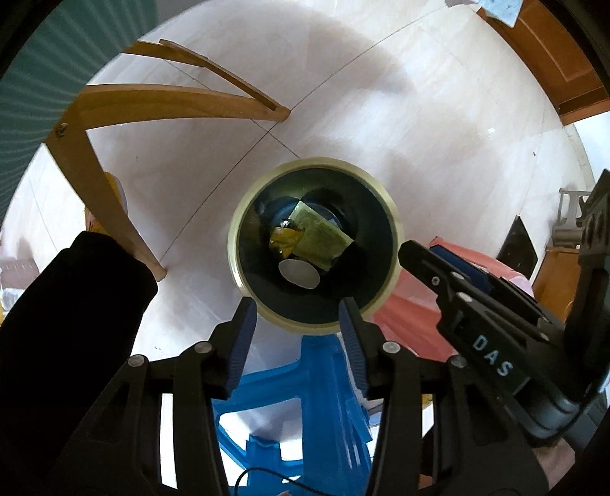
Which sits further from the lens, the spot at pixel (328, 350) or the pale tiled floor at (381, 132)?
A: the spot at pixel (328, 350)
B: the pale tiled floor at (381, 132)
B
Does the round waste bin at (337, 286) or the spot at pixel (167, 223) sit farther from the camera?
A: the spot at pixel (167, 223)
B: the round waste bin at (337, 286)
A
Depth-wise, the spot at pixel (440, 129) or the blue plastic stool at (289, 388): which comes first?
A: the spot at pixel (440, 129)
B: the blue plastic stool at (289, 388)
B
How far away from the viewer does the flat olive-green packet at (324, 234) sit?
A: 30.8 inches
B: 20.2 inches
B
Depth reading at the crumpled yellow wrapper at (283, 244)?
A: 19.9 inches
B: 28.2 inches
A
